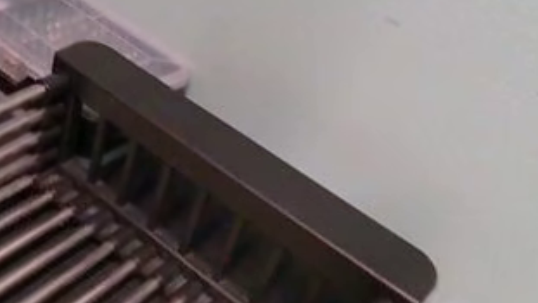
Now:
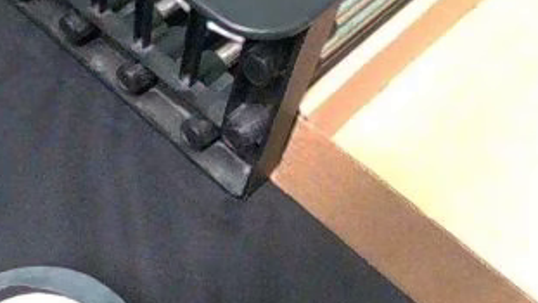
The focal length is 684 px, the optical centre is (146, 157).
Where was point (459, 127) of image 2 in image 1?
out of view
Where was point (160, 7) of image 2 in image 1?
out of view
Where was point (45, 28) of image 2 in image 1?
out of view
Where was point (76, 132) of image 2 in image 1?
out of view
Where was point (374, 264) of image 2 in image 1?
out of view
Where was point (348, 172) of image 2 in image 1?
out of view
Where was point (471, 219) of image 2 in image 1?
out of view
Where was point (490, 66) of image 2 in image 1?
out of view
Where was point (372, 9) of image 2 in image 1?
out of view
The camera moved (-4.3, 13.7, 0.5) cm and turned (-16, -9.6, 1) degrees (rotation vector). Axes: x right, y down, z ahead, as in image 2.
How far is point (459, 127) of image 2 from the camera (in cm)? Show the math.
Same point in image 1: out of view, so can't triangulate
Estimated depth ~ 24.8 cm
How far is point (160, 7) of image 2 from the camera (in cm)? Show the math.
Same point in image 1: out of view, so can't triangulate
Estimated depth ~ 25.9 cm
